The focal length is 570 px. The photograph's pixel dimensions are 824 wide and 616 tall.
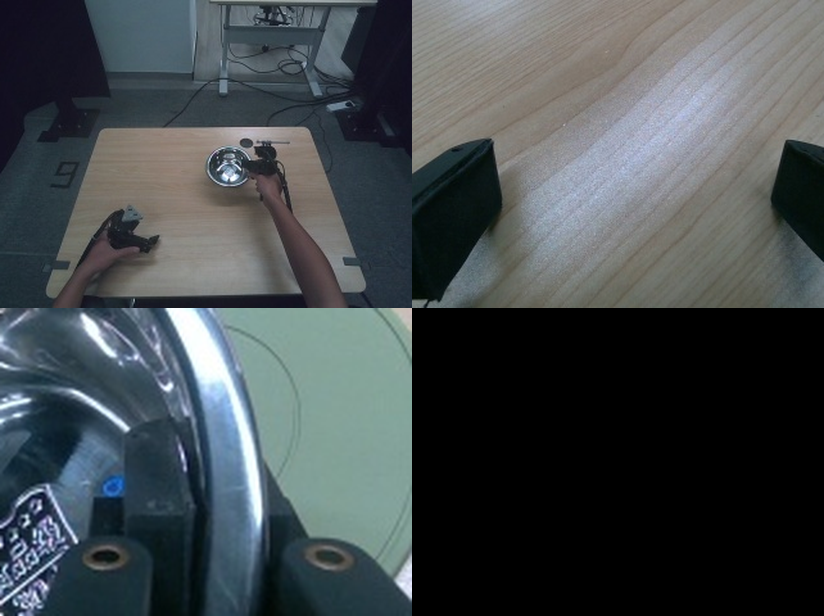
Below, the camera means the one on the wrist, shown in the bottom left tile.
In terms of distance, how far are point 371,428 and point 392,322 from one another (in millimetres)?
38

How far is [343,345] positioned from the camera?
18.5cm

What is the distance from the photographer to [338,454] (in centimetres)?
17.1

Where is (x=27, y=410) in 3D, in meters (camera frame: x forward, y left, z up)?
(0.128, 0.042, 0.012)

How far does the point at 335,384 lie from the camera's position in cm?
18.0

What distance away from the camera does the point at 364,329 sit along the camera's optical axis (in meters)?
0.19

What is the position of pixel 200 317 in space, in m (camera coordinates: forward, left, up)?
(0.079, 0.001, 0.020)

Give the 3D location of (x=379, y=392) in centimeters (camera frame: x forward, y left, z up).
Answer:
(17.6, -5.1, 2.1)

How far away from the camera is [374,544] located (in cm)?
15.8

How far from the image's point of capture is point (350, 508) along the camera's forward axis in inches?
6.43

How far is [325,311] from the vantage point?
0.19 m

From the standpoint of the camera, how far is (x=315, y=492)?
0.17 metres

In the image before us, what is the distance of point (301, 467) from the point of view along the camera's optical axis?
0.17 metres
